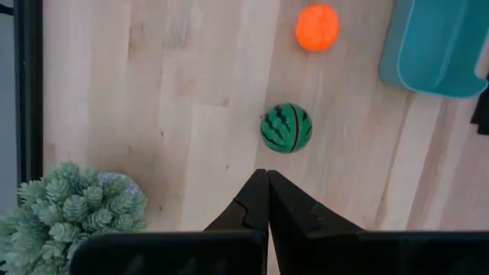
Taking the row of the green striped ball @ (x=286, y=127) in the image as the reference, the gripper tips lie below it.
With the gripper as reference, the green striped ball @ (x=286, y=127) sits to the right.
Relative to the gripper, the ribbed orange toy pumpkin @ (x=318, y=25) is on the right.
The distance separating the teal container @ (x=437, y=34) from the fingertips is 13.6 inches.
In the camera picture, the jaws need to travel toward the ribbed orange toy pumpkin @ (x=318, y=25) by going up.
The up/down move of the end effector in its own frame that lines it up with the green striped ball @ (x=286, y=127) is 1.0 inches down.
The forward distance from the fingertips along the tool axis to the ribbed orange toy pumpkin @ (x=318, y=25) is 8.3 inches.
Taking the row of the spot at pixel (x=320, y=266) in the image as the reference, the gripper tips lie above it.
